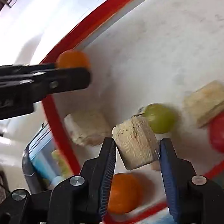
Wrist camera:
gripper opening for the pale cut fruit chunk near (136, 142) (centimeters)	2.3
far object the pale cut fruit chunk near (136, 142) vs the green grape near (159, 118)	green grape
